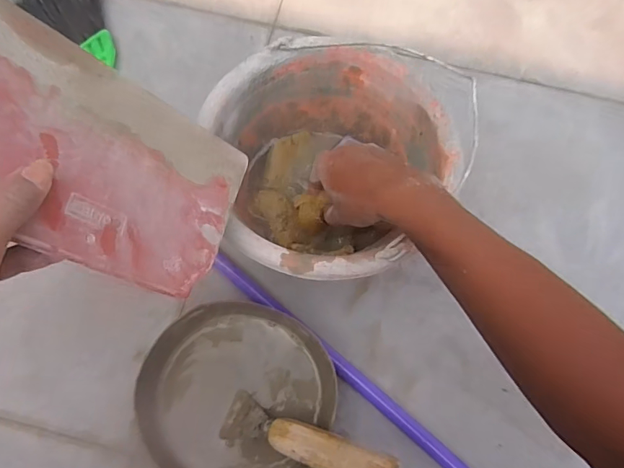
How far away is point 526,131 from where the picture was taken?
64.0 cm

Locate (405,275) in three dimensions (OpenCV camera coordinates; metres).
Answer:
(0.112, 0.051, 0.555)

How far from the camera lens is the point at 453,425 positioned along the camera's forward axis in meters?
0.520

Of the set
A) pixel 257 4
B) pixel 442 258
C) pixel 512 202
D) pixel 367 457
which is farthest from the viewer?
pixel 257 4

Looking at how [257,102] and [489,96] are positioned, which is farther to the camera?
[489,96]

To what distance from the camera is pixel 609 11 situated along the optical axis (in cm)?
72.3

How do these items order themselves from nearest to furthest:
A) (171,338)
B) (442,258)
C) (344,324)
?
1. (442,258)
2. (171,338)
3. (344,324)

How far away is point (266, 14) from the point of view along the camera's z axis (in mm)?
668

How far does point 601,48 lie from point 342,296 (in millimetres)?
558

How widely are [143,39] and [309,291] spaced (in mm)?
447

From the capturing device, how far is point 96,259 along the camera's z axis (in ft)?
0.836

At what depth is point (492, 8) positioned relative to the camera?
0.704 meters

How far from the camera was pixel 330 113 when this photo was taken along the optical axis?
536mm

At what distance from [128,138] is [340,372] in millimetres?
327

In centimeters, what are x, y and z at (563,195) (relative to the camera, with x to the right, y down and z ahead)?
(32.9, -5.2, 61.3)

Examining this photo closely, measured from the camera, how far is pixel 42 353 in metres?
0.472

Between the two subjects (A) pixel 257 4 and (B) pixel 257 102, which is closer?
(B) pixel 257 102

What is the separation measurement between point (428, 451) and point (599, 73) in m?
0.583

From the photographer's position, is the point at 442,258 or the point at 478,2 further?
the point at 478,2

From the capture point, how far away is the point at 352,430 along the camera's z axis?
49.5 centimetres

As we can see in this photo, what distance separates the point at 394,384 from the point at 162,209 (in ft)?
1.136

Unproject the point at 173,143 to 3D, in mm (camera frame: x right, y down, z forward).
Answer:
(-108, -70, 333)

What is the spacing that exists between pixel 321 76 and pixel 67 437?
1.552 ft
